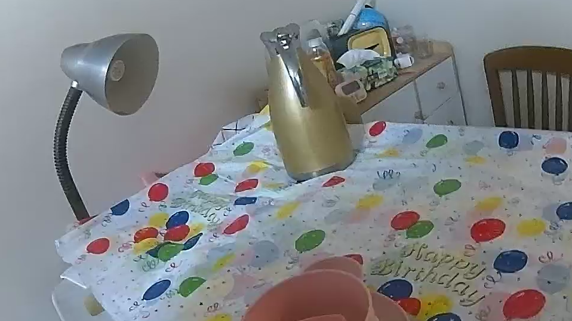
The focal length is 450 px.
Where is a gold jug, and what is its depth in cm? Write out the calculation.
Pixel: (308, 122)
Edge pixels: (270, 110), (333, 92)
Size in the image = √((333 - 270)² + (110 - 92)²) = 66 px
Actual size ≈ 12.2 cm
Distance = focal length · actual size / size in the image = 450 · 12.2 / 66 = 83.2 cm
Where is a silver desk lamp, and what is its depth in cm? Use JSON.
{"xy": [116, 71], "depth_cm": 62.1}
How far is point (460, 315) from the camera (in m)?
0.460
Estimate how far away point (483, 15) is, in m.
1.322
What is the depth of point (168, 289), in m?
0.612
